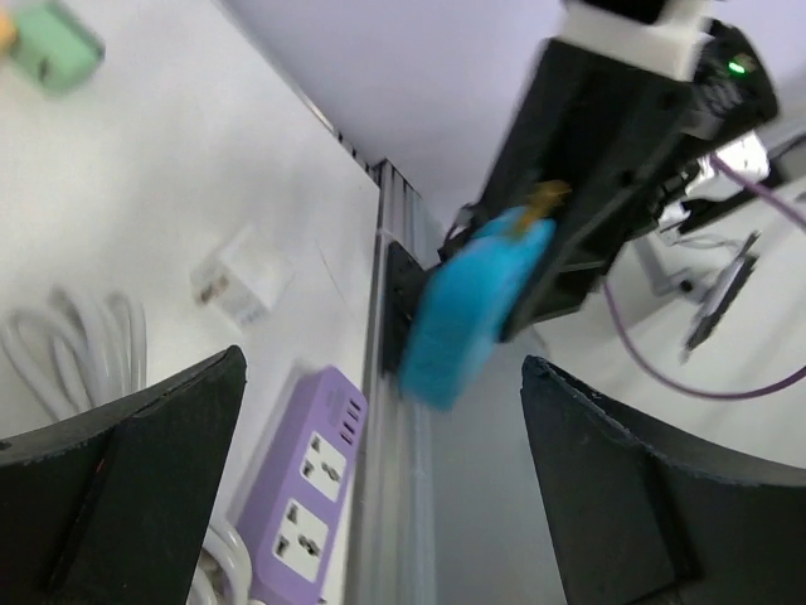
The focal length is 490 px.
Q1. If I tell someone to run a cable straight from the camera to one object, which needs more cable, the plug or the white charger?
A1. the white charger

Q2. In the camera's view, which direction should the gripper travel to reach the white charger, left or right?
A2. left

Q3. First claim: the white charger is not nearer the camera than the plug. Second claim: the plug is not nearer the camera than the white charger. Which is mistaken, the first claim or the second claim?
A3. the second claim

Q4. In the camera's view, which way would the white charger need to slide to line up with the plug: right or left?
A4. right

